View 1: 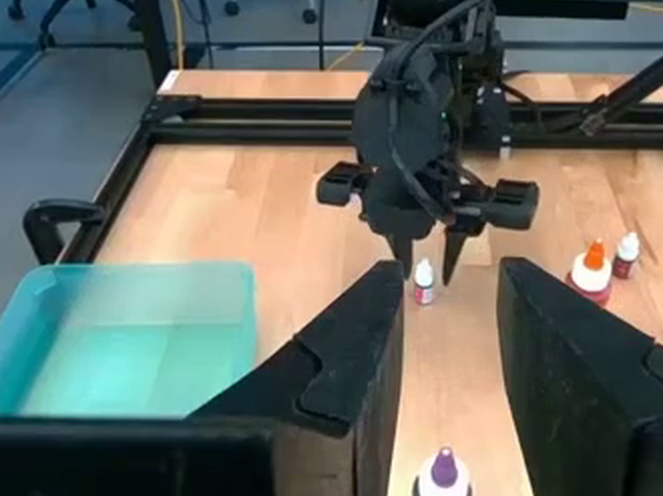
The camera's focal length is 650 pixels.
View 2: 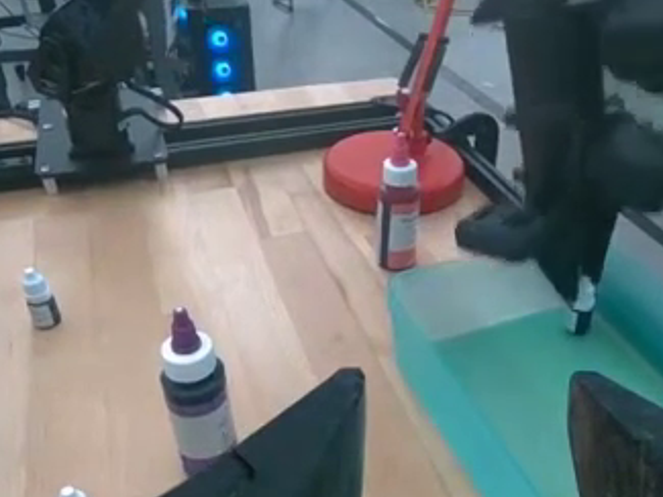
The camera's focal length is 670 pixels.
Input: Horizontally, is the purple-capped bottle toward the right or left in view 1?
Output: Right.
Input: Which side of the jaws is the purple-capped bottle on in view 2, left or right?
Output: Left.
